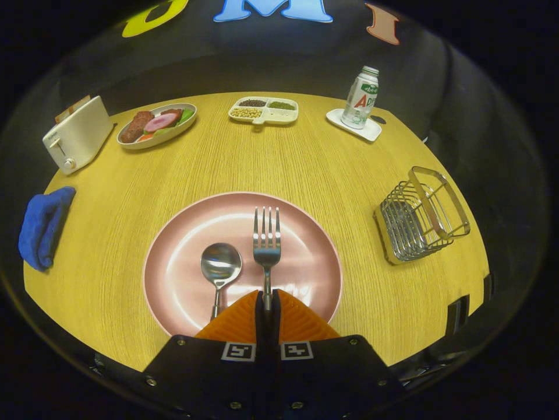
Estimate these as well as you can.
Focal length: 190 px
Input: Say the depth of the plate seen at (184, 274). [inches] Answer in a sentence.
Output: The plate seen at (184, 274) has a depth from the camera of 6.6 in.
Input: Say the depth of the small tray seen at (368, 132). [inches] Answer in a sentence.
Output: The small tray seen at (368, 132) has a depth from the camera of 16.2 in.
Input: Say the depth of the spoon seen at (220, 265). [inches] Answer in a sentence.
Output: The spoon seen at (220, 265) has a depth from the camera of 6.8 in.
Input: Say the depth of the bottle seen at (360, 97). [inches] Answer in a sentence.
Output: The bottle seen at (360, 97) has a depth from the camera of 13.1 in.
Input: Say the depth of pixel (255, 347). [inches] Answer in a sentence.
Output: Pixel (255, 347) has a depth from the camera of 2.4 in.
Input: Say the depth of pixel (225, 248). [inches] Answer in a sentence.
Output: Pixel (225, 248) has a depth from the camera of 7.3 in.
